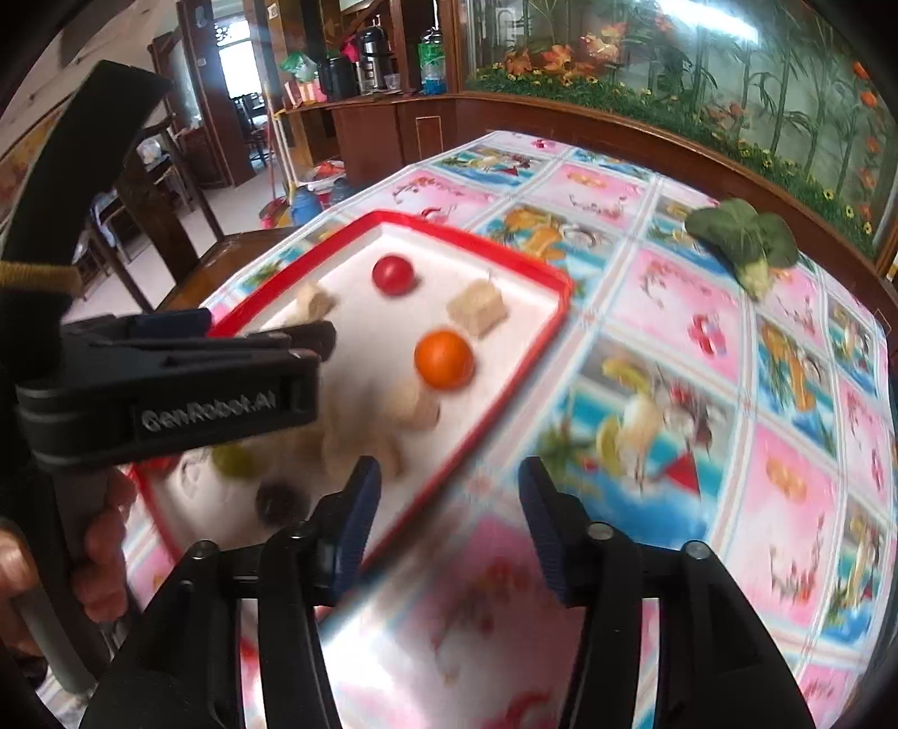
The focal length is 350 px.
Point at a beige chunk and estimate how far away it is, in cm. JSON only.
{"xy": [478, 307], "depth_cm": 21.0}
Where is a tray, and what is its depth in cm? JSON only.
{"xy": [191, 504], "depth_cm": 16.1}
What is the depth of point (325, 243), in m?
0.266
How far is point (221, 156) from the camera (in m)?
2.355
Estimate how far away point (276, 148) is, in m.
1.521
